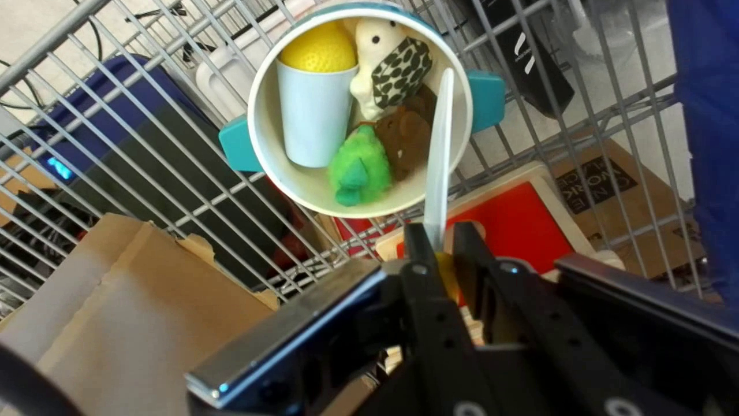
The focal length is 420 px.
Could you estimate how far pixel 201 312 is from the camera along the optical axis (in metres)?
0.352

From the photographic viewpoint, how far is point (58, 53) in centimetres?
97.5

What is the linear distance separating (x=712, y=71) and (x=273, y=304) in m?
0.365

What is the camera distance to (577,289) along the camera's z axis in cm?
11.7

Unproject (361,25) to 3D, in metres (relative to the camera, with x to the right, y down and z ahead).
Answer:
(-0.003, -0.094, 0.218)

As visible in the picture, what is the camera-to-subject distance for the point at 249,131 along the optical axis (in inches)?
9.44

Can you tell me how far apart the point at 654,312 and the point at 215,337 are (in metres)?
0.328

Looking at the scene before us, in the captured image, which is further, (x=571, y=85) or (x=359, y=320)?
(x=571, y=85)

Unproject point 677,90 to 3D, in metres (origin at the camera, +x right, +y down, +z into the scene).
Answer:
(0.185, -0.071, 0.254)

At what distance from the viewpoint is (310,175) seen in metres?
0.279

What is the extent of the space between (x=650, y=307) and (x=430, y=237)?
79 mm

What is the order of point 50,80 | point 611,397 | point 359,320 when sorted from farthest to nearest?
point 50,80 > point 359,320 > point 611,397

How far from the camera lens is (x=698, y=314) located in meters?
0.101

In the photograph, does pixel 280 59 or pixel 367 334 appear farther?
pixel 280 59

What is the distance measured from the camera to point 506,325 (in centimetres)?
11.2

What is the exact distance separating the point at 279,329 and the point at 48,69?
1.201 metres

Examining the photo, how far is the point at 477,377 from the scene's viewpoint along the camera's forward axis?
0.254 feet

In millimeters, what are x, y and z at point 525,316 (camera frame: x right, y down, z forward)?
(37, 25, 99)

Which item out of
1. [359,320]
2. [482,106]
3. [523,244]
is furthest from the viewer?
[523,244]

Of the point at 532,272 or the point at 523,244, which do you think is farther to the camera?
the point at 523,244

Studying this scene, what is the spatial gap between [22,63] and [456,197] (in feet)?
1.042

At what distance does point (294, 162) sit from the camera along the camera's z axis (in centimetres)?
27.5

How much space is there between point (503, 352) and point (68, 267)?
12.53 inches
